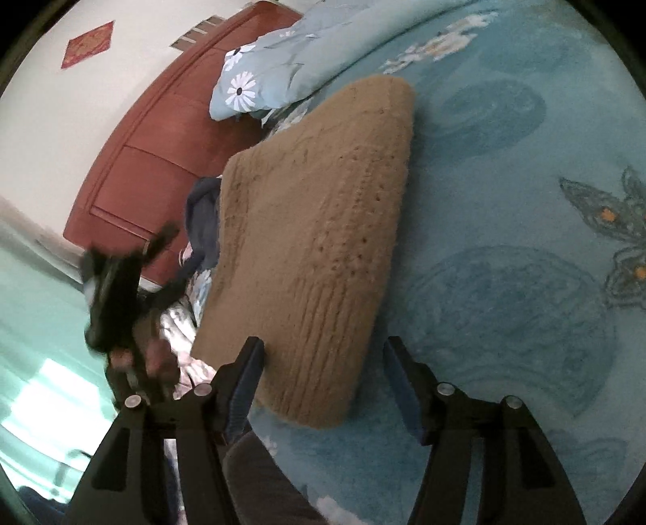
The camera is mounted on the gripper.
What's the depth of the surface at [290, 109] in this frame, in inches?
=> Maybe 27.0 inches.
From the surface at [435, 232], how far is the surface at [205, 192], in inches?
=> Just about 22.1 inches.
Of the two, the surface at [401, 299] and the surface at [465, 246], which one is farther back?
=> That's the surface at [401, 299].
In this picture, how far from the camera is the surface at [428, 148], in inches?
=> Approximately 5.6 inches.
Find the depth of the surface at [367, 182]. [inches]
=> Its depth is about 4.8 inches.
